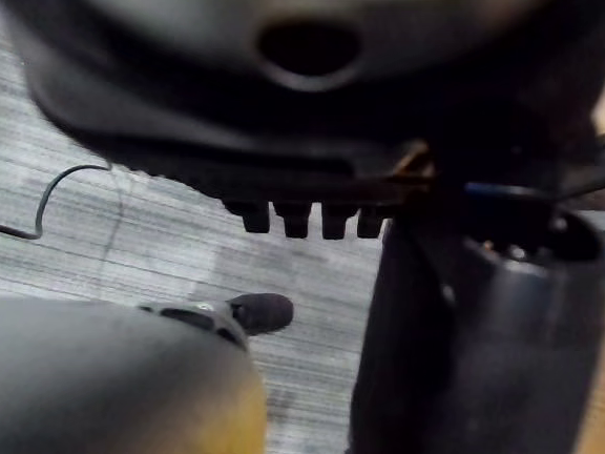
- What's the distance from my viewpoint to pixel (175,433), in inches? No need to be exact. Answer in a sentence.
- The camera is separated from pixel (175,433) by 3 inches.
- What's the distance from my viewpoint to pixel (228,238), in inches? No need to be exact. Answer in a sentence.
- The camera is separated from pixel (228,238) by 25 inches.
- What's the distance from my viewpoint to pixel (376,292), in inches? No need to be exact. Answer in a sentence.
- The camera is separated from pixel (376,292) by 3 inches.
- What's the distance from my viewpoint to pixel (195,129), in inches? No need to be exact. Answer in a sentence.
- The camera is separated from pixel (195,129) by 2 inches.
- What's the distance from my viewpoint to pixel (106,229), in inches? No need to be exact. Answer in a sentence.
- The camera is separated from pixel (106,229) by 23 inches.
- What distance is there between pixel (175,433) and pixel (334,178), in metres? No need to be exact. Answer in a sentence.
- The actual distance between pixel (175,433) and pixel (334,178) is close to 0.08 metres.
